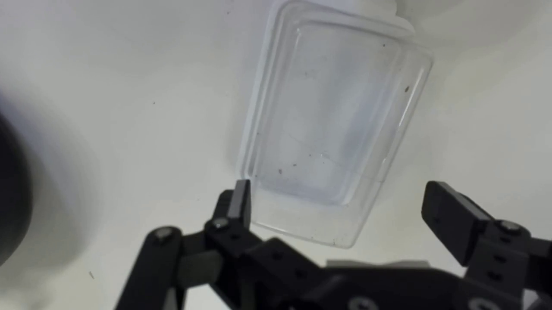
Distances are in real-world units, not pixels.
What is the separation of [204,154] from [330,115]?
0.380 ft

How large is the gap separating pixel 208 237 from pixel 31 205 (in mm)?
290

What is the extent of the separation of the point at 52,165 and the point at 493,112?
0.390 meters

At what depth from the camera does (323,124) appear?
0.850ft

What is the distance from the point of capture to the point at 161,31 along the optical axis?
24.0 cm

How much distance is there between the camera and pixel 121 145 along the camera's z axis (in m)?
0.288

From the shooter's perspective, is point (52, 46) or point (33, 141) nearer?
point (52, 46)

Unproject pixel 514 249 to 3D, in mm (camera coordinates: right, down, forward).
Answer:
(73, 29, 98)

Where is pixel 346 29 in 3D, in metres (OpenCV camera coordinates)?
(0.050, -0.091, 0.228)

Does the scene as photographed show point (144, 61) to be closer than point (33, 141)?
Yes

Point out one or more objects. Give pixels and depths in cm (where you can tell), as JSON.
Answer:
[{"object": "white table", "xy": [483, 129], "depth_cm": 25.1}, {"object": "clear box", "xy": [324, 124]}]

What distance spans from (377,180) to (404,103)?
0.070 meters

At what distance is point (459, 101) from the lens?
0.243 metres

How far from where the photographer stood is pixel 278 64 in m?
0.242

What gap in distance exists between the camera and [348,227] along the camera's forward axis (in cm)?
30.1

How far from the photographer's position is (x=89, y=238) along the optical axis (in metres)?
0.345

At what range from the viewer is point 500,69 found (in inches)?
9.09

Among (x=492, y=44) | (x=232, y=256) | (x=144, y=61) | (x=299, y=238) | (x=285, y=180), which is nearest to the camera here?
(x=232, y=256)
